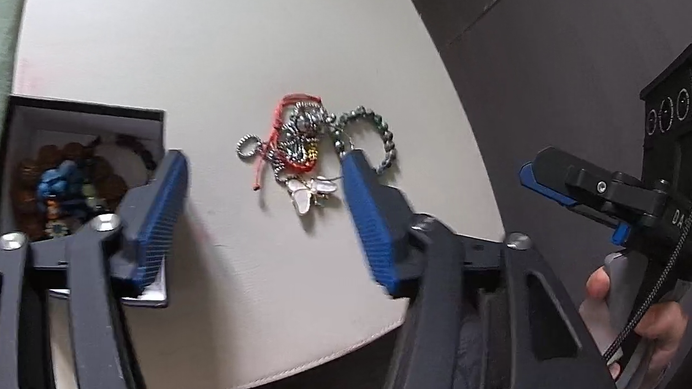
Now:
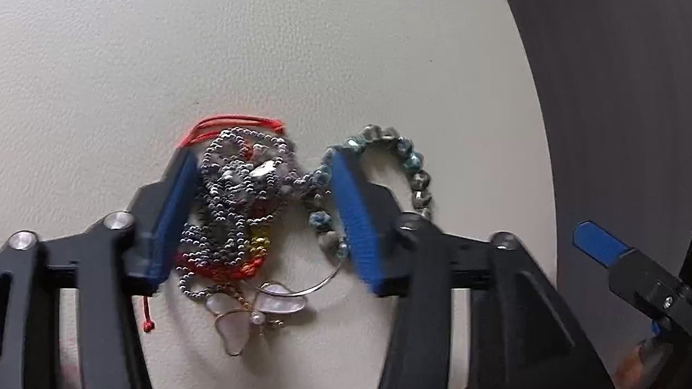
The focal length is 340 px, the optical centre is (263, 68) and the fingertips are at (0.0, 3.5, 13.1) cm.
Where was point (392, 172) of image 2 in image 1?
[373, 133]
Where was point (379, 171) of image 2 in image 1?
[366, 130]
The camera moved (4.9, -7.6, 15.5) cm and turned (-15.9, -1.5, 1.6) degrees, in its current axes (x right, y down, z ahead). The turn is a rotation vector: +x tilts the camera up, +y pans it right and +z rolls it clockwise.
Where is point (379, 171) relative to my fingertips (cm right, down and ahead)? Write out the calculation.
Same point in image 1: (366, 130)
Lens distortion: small
Without the rotation = (366, 130) rotated by (15.9, 1.5, -1.6) degrees = (375, 32)
Parallax in y = 32 − 171 = -139 px
Pixels from centre = 32 − 68 = -36 px
Depth = (focal length × move down − pixels from centre × move ahead) ÷ parallax = (340 × (-7.6) − (-36) × 15.5) ÷ (-139) = (-2584 − (-558)) ÷ (-139) = -2026 ÷ (-139) = 14.6 cm
Right of the camera ≈ 5.3 cm
Down from the camera ≈ 4.7 cm
From the fingertips = (right, down, depth) − fingertips = (5.3, 4.7, 14.6) − (0.0, 3.5, 13.1) = (5.3, 1.2, 1.5) cm
Is that point where the fingertips would close? no
